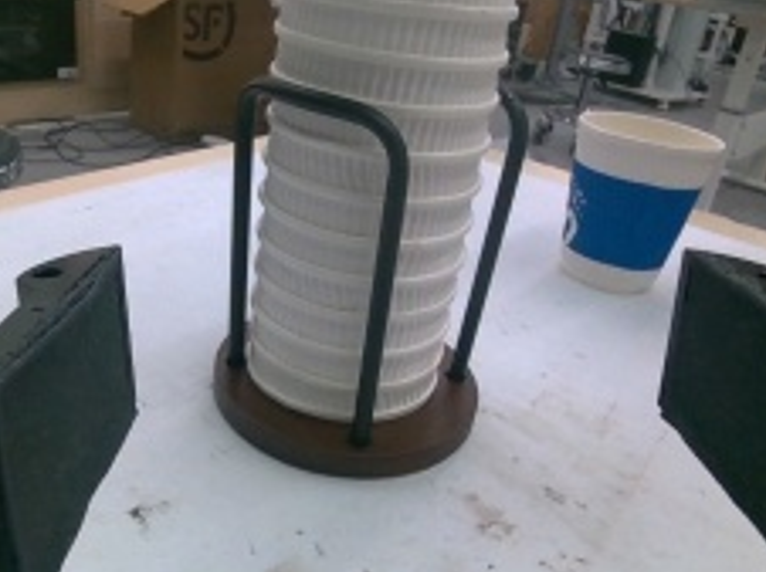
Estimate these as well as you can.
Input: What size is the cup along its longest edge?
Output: Somewhere around 108 millimeters.
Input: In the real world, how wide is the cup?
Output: I'd put it at 63 millimeters.
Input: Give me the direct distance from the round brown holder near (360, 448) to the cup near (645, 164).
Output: Somewhere around 239 millimeters.
